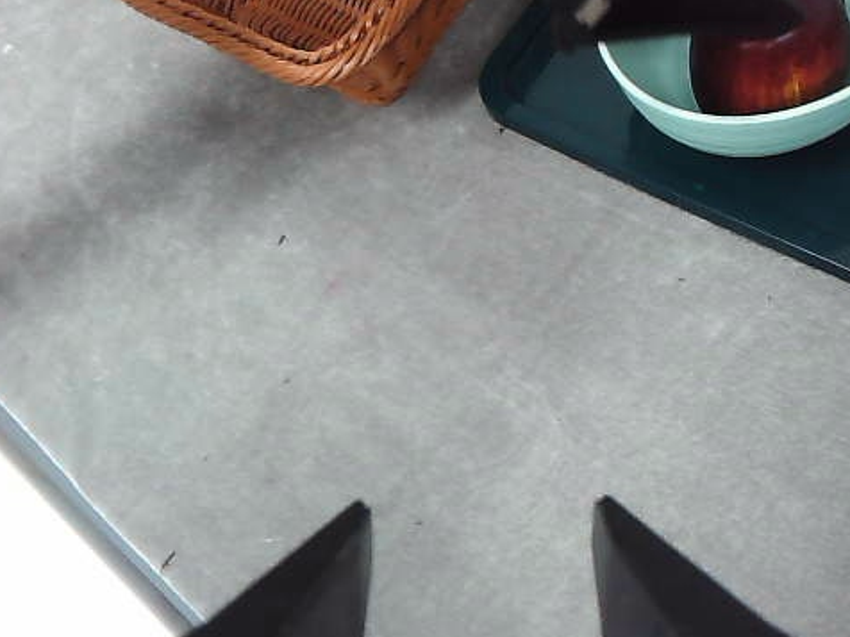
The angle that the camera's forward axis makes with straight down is 33 deg.
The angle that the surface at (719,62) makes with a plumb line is 29 deg.
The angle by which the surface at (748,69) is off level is 54 deg.
